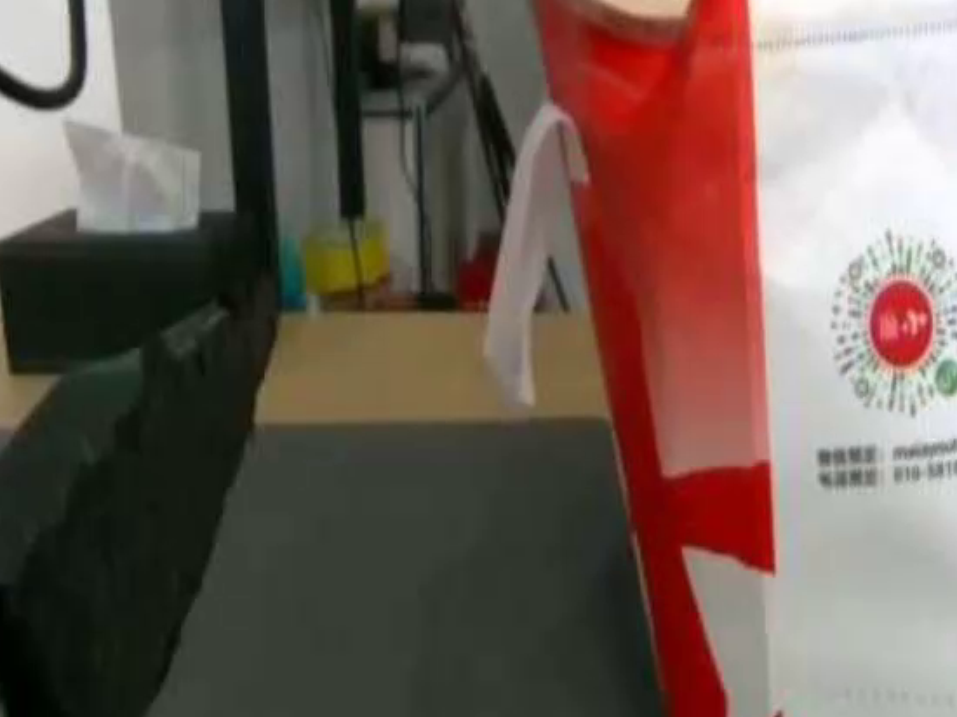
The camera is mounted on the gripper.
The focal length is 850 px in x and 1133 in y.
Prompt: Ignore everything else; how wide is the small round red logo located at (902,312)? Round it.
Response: 2cm

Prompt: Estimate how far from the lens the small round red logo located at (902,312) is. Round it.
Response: 28cm

